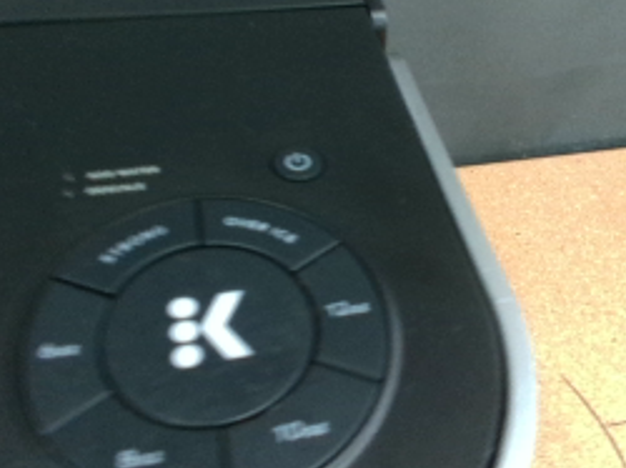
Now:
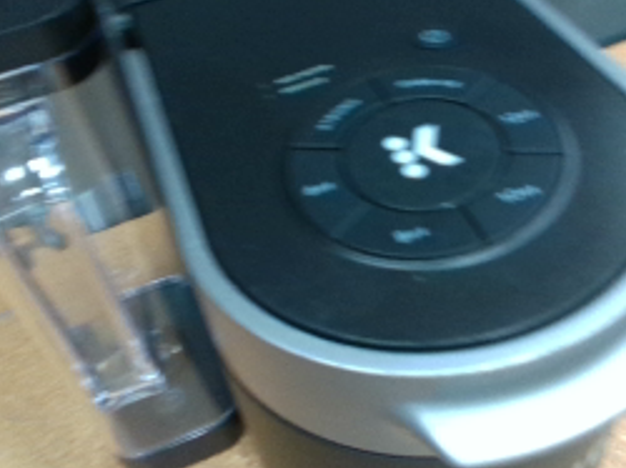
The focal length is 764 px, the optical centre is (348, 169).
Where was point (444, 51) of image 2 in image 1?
[305, 188]
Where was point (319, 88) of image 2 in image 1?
[129, 199]
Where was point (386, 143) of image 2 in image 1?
[172, 304]
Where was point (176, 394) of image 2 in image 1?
hidden
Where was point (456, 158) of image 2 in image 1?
[247, 352]
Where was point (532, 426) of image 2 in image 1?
out of view
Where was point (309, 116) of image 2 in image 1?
[98, 237]
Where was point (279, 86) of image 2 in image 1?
[86, 182]
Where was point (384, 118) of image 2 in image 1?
[184, 265]
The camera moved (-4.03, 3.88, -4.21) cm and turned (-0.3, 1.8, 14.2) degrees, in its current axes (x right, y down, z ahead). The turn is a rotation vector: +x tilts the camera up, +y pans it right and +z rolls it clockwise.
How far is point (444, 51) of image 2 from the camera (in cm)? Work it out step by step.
In image 1: (305, 188)
Lens distortion: small
Without the rotation = (305, 188) rotated by (0.3, -1.8, -14.2) degrees = (287, 197)
Parallax in x = 287 - 444 = -157 px
Pixels from centre = 287 - 348 = -61 px
Depth = (focal length · move right - pixels from centre · move ahead) / parallax = (764 · (-4.03) - (-61) · (-4.21)) / (-157) = (-3078.92 - 256.81) / (-157) = -3335.73 / (-157) = 21.2 cm
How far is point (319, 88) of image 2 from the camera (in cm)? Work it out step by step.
In image 1: (129, 199)
Lens distortion: small
Without the rotation = (129, 199) rotated by (0.3, -1.8, -14.2) degrees = (117, 252)
Parallax in x = 117 - 319 = -202 px
Pixels from centre = 117 - 348 = -231 px
Depth = (focal length · move right - pixels from centre · move ahead) / parallax = (764 · (-4.03) - (-231) · (-4.21)) / (-202) = (-3078.92 - 972.51) / (-202) = -4051.43 / (-202) = 20.1 cm
